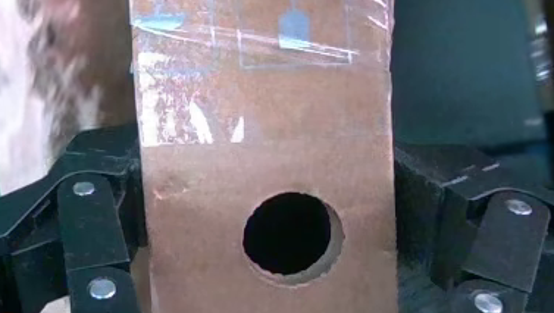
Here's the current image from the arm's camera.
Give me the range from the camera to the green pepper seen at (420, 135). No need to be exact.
not found

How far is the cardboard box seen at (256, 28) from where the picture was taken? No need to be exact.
approx. 0.14 m

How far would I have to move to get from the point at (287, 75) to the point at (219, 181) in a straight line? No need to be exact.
approx. 0.03 m

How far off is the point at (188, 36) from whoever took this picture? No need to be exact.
approx. 0.13 m

